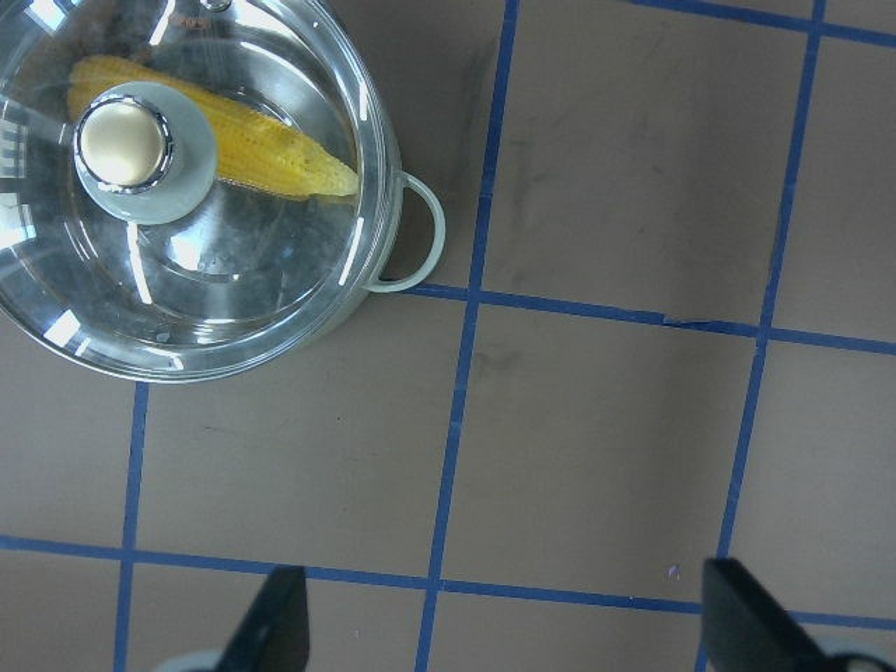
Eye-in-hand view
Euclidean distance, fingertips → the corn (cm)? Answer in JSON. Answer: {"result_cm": 31.4}
